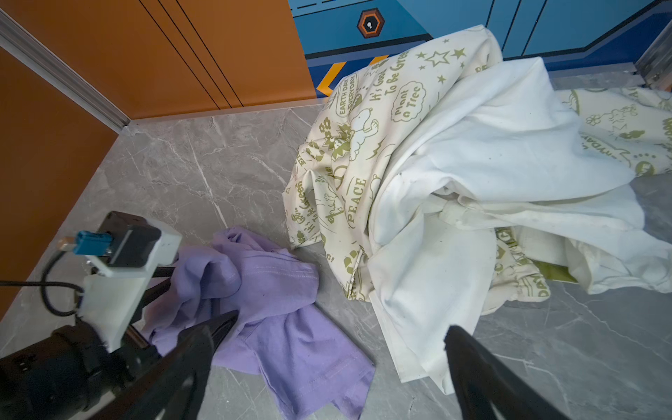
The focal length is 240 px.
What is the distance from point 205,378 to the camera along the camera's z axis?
9.0 centimetres

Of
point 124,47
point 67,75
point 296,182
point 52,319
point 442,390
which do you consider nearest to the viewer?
point 442,390

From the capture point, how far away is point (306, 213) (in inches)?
13.05

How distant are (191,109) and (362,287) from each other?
640mm

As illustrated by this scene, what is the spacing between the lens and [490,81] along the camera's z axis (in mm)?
240

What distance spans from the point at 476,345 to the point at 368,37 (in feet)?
1.583

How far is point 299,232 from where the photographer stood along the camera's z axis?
0.347 m

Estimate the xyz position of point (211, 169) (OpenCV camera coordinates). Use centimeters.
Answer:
(-25.0, -6.7, 50.4)

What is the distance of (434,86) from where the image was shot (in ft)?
0.799

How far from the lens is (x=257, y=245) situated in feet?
1.104

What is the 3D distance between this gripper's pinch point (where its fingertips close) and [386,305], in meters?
0.158

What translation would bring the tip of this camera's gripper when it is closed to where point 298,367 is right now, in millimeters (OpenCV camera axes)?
(-37, 145, 206)

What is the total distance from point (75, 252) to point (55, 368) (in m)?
0.073

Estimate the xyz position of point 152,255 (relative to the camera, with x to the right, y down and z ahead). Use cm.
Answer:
(-14.3, 4.0, 19.2)

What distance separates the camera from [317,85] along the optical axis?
1.744 feet

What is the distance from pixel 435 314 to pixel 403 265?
0.062m

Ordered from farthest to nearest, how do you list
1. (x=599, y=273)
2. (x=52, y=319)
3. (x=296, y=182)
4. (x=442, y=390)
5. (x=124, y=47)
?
1. (x=124, y=47)
2. (x=52, y=319)
3. (x=296, y=182)
4. (x=442, y=390)
5. (x=599, y=273)

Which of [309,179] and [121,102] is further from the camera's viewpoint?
[121,102]

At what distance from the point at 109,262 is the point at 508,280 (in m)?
0.347

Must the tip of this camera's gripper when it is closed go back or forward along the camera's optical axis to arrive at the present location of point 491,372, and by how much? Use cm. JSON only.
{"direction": "back", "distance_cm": 2.5}

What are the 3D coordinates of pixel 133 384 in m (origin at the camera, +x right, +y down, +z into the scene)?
(-0.055, 0.048, 0.066)

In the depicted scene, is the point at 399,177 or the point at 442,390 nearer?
the point at 399,177

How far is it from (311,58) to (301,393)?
1.735 ft

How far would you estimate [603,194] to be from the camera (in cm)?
22.0

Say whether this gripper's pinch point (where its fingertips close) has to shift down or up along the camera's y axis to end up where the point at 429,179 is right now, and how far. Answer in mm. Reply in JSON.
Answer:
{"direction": "up", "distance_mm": 69}

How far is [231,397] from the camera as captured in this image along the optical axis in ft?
1.006

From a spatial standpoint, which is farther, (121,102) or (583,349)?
(121,102)
